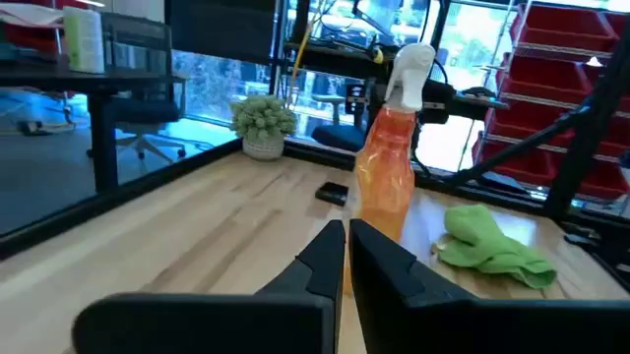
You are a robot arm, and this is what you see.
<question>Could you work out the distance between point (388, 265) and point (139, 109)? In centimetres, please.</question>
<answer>189.1</answer>
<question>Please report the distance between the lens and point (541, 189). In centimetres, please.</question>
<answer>75.3</answer>
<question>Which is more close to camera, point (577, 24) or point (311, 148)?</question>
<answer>point (311, 148)</answer>
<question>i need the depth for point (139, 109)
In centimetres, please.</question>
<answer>165.8</answer>
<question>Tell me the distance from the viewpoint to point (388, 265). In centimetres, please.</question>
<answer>7.2</answer>
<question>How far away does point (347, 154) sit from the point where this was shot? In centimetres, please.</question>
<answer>81.2</answer>
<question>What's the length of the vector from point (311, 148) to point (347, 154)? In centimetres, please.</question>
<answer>9.5</answer>
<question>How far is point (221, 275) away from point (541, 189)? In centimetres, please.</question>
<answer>75.7</answer>
